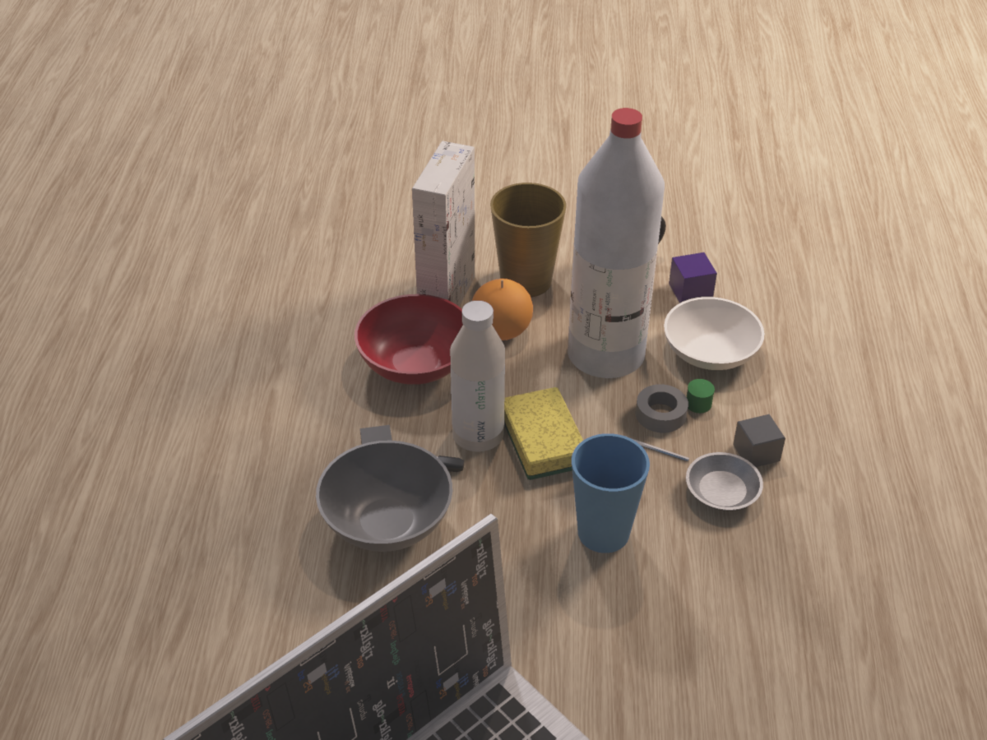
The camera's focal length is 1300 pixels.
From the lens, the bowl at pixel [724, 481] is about 1.33 m away.
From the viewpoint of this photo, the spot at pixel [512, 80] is 1.90 m away.
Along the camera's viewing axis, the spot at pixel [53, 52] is 1.95 m out.
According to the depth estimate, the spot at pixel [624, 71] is 1.92 m from the camera.
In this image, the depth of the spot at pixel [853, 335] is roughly 1.49 m.
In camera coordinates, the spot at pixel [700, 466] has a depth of 1.33 m.
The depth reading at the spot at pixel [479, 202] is 1.68 m.
